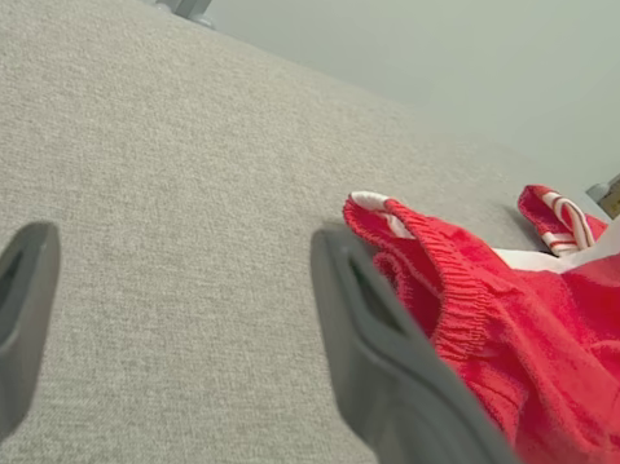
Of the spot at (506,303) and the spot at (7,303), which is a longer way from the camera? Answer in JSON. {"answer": "spot at (506,303)"}
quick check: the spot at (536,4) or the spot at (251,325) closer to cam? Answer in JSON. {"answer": "spot at (251,325)"}
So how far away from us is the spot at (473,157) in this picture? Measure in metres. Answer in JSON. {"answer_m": 0.544}
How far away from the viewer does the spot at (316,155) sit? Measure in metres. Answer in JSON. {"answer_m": 0.379}
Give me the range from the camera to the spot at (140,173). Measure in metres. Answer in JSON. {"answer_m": 0.266}
